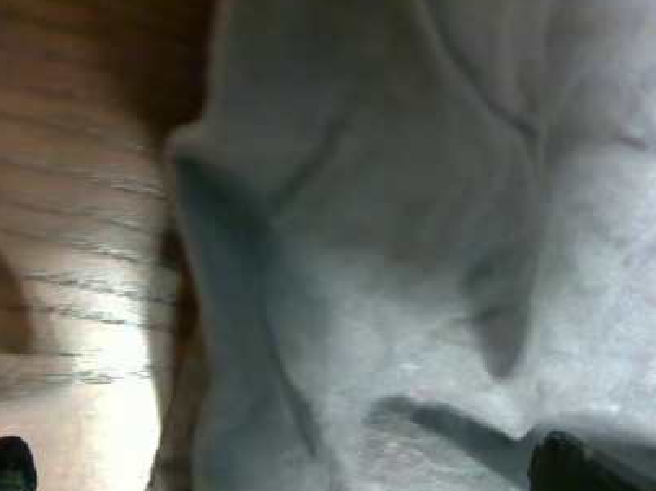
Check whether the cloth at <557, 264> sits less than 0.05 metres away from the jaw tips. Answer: No.
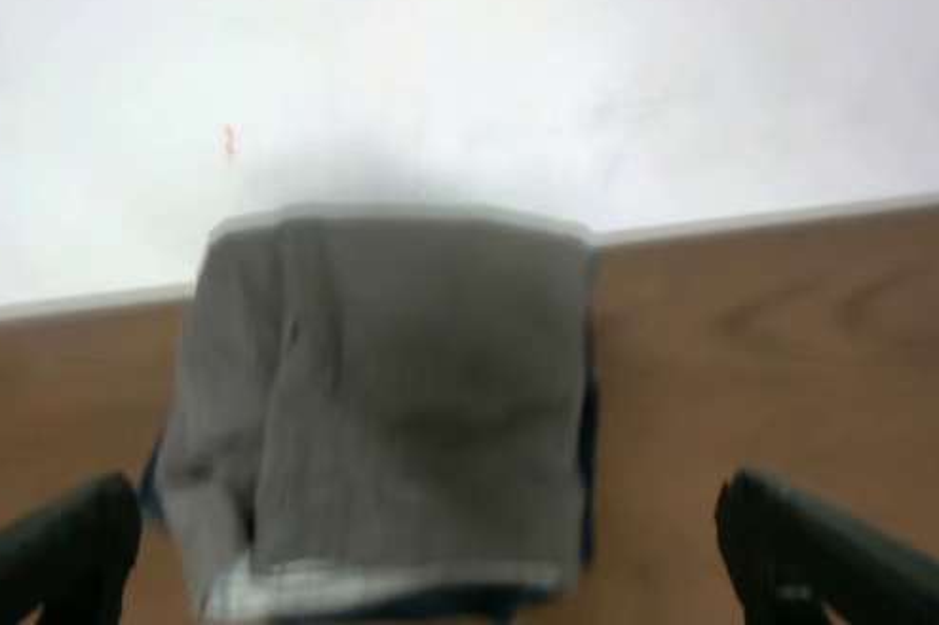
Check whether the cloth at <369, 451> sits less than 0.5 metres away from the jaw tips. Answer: Yes.
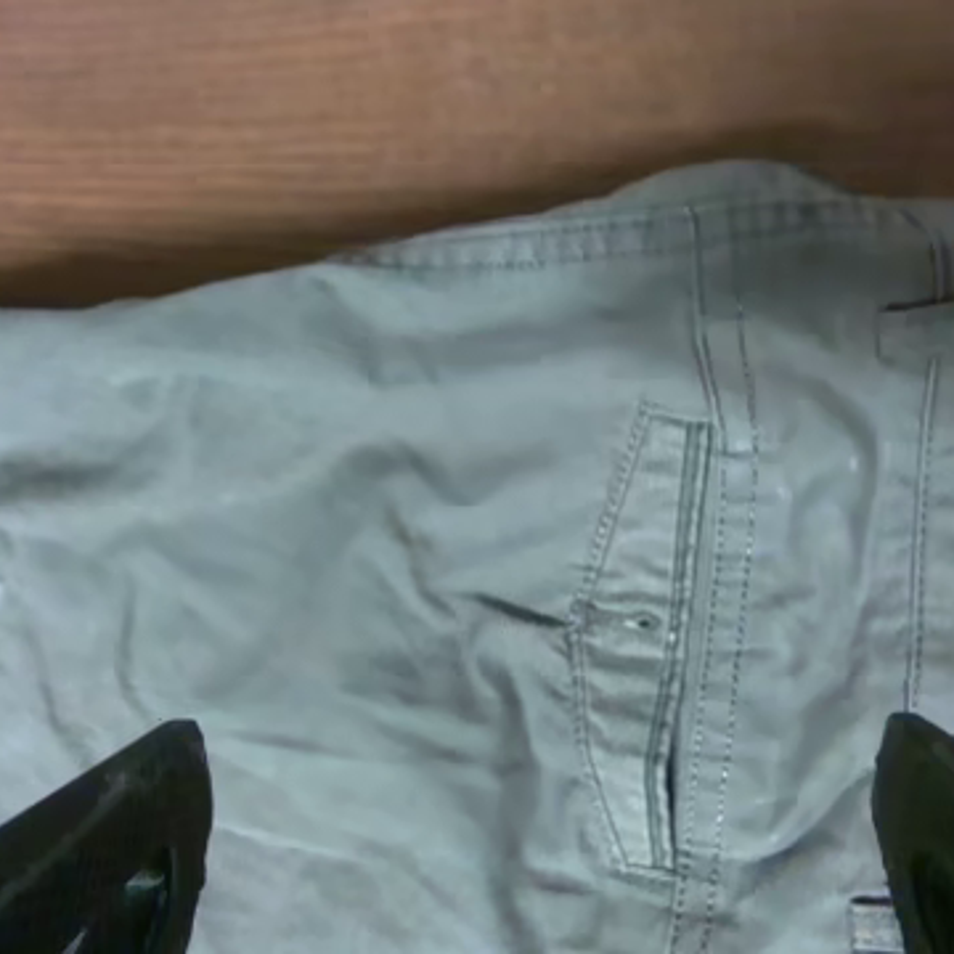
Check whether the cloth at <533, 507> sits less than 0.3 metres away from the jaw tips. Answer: Yes.
